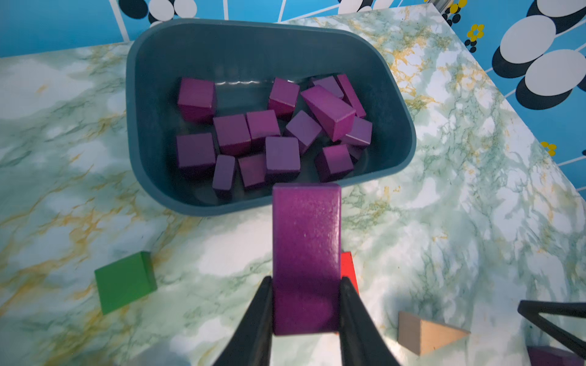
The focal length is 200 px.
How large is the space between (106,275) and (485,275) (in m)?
0.391

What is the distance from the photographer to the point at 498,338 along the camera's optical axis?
0.235 meters

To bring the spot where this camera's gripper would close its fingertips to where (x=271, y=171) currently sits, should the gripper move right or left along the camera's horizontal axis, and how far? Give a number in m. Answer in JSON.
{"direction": "left", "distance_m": 0.027}

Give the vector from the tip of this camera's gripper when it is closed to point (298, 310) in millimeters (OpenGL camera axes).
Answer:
(-2, -3, 11)

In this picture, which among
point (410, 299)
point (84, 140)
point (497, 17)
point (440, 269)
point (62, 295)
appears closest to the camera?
point (62, 295)

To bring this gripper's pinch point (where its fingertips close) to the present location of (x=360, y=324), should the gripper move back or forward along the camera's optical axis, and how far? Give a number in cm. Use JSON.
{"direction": "back", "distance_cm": 2.8}

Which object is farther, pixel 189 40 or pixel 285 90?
pixel 285 90

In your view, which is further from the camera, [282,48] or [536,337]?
[536,337]

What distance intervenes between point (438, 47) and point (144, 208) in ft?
1.776

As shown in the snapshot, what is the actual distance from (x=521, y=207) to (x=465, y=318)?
21.0cm

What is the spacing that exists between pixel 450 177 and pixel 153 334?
1.226 feet

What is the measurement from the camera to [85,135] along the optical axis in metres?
0.184

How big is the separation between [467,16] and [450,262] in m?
0.537

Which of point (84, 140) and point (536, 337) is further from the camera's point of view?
point (536, 337)

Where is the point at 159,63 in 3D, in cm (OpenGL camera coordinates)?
(-12.4, 8.7, -17.6)

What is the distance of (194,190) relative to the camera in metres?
0.191

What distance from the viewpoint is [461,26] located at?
0.491 m

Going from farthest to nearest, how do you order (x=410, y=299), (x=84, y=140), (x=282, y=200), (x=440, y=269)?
(x=440, y=269) > (x=410, y=299) > (x=84, y=140) > (x=282, y=200)

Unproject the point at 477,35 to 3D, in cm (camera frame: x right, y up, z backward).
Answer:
(40.3, 29.5, -47.3)

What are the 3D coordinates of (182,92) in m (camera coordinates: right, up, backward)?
(-0.112, 0.069, -0.191)

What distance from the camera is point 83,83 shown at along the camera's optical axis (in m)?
0.198

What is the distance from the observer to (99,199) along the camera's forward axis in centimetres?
17.2

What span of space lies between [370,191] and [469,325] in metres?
0.176

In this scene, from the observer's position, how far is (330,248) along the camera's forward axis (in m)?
0.086

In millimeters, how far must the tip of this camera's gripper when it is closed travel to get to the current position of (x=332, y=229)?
32

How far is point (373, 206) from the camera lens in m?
0.246

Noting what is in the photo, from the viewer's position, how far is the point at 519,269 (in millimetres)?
278
